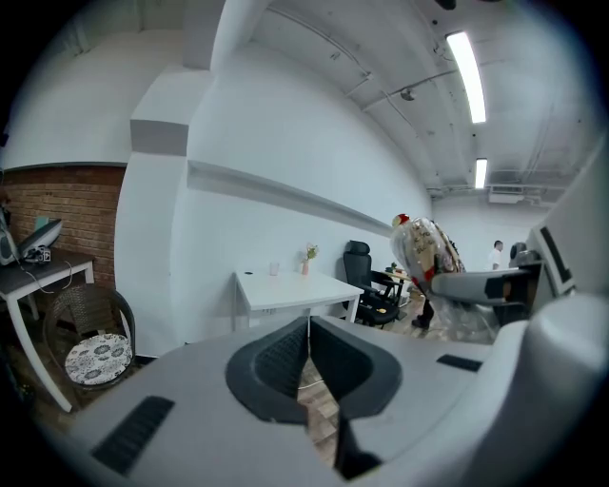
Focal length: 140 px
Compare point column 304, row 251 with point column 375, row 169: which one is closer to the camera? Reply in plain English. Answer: The nearer one is point column 304, row 251.
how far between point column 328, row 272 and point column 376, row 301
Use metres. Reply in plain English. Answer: About 0.71 m, straight-line.
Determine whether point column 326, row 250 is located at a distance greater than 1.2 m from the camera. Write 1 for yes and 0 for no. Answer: 1
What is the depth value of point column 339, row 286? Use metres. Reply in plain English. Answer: 1.04 m, roughly.
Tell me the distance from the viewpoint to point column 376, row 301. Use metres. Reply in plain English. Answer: Point column 376, row 301 sits about 1.59 m away.
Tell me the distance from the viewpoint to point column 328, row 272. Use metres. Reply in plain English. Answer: That's 1.63 m.
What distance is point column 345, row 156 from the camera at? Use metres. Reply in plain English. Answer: 1.49 m or so.
